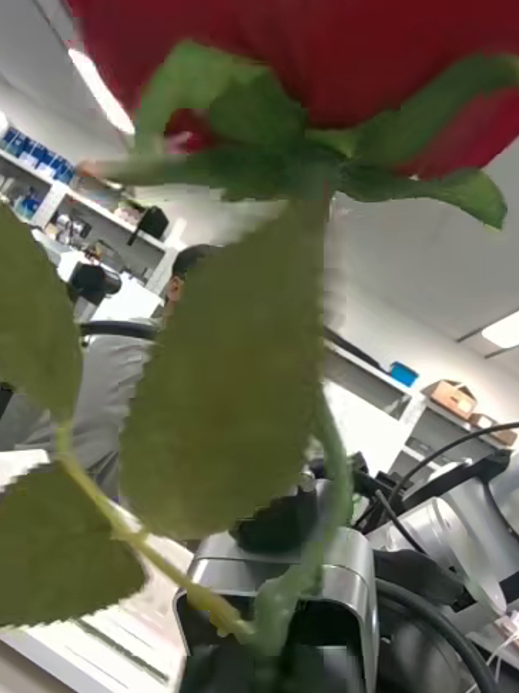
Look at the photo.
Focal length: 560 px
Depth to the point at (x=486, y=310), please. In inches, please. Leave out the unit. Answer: 175
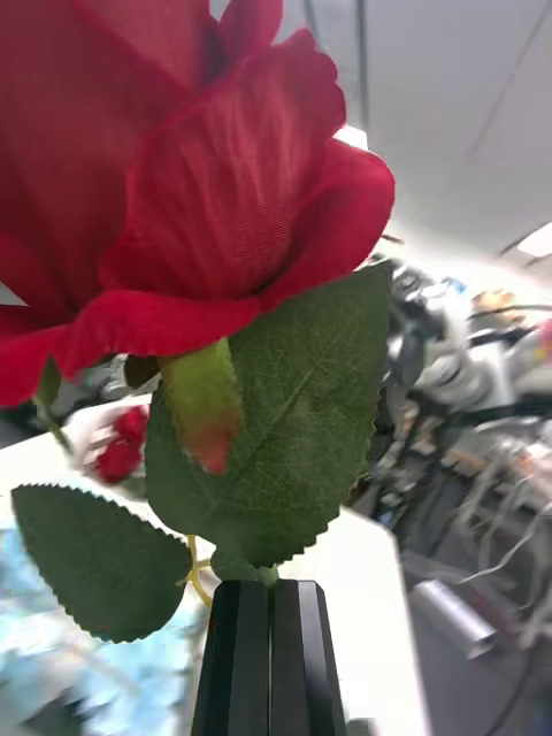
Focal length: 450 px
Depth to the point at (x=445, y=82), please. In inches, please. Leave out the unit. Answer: 109
